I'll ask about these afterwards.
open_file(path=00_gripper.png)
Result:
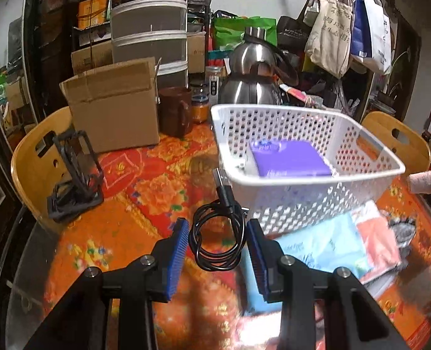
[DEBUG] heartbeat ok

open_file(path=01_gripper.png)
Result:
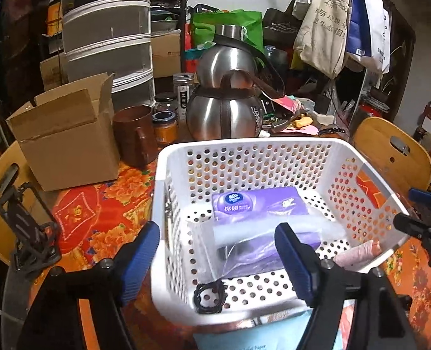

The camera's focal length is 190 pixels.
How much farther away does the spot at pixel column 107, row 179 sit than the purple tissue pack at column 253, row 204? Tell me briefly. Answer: I'd say 12.5cm.
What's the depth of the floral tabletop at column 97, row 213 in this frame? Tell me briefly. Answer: About 29.6cm from the camera.
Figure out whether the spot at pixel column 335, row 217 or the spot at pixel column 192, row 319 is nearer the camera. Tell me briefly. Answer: The spot at pixel column 192, row 319, it seems.
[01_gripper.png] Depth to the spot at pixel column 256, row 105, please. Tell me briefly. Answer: 35.6cm from the camera.
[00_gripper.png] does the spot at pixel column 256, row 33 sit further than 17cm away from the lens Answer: yes
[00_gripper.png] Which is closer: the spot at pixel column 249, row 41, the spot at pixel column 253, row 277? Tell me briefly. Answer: The spot at pixel column 253, row 277 is nearer the lens.
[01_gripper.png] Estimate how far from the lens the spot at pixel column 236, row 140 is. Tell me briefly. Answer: The spot at pixel column 236, row 140 sits about 25.7cm away.
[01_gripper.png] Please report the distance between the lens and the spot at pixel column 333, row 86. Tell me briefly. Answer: 69.1cm or so.
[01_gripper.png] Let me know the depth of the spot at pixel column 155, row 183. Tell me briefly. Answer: 18.8cm, roughly.
